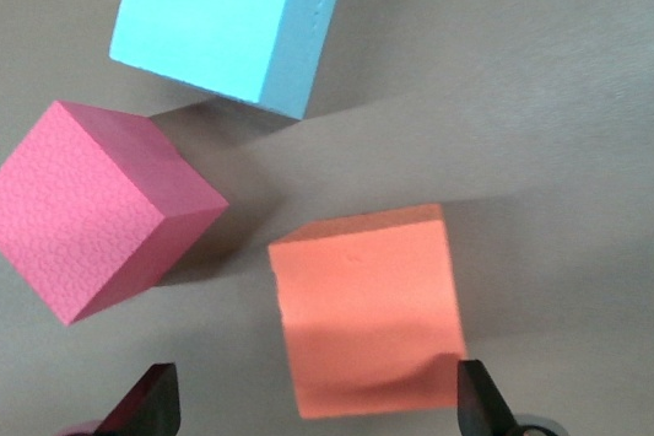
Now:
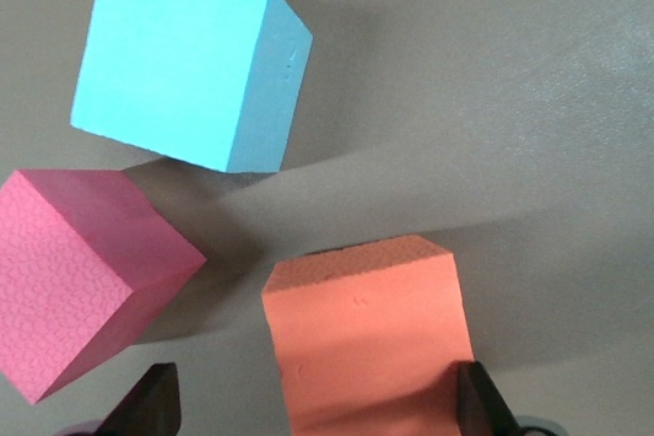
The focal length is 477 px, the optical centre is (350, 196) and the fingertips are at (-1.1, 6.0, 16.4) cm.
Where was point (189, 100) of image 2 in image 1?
[225, 34]
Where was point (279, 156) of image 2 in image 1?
[303, 103]
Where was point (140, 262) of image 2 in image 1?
[170, 195]
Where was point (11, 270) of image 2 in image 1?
[49, 197]
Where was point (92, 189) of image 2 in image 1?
[124, 128]
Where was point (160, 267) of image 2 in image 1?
[188, 201]
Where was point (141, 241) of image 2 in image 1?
[170, 178]
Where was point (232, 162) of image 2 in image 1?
[264, 96]
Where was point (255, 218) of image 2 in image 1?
[278, 164]
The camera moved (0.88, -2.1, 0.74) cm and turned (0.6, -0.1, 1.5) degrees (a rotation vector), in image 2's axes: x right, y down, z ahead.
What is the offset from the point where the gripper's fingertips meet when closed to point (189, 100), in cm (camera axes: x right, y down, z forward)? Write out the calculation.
Same point in image 1: (225, 34)
Lens distortion: small
Corrected for the turn = (225, 34) rotated by (-0.6, 0.1, -1.5) degrees = (222, 43)
Parallax in y = 43 - 100 = -57 px
Pixels from centre = 43 - 196 = -153 px
Depth = (focal length × move down - pixels from centre × move ahead) / parallax = (477 × (-2.1) - (-153) × 0.74) / (-57) = (-1001.7 - (-113.22)) / (-57) = -888.48 / (-57) = 15.6 cm
Right of the camera = (x - centre x) × depth / focal length = (189 - 350) × 15.6 / 477 = -5.3 cm
Down from the camera = (y - centre y) × depth / focal length = (100 - 196) × 15.6 / 477 = -3.1 cm
From the fingertips = (right, down, depth) - fingertips = (-5.3, -3.1, 15.6) - (-1.1, 6.0, 16.4) = (-4.2, -9.1, -0.8) cm
Would the fingertips close on that exact spot? no
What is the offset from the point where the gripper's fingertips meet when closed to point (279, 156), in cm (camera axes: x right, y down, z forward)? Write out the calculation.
Same point in image 1: (303, 103)
Lens distortion: small
Corrected for the turn = (303, 103) rotated by (-0.6, 0.1, -1.5) degrees = (302, 109)
Parallax in y = 109 - 156 = -47 px
Pixels from centre = 109 - 196 = -87 px
Depth = (focal length × move down - pixels from centre × move ahead) / parallax = (477 × (-2.1) - (-87) × 0.74) / (-47) = (-1001.7 - (-64.38)) / (-47) = -937.32 / (-47) = 19.9 cm
Right of the camera = (x - centre x) × depth / focal length = (279 - 350) × 19.9 / 477 = -3.0 cm
Down from the camera = (y - centre y) × depth / focal length = (156 - 196) × 19.9 / 477 = -1.7 cm
From the fingertips = (right, down, depth) - fingertips = (-3.0, -1.7, 19.9) - (-1.1, 6.0, 16.4) = (-1.9, -7.7, 3.5) cm
Would the fingertips close on that exact spot? no
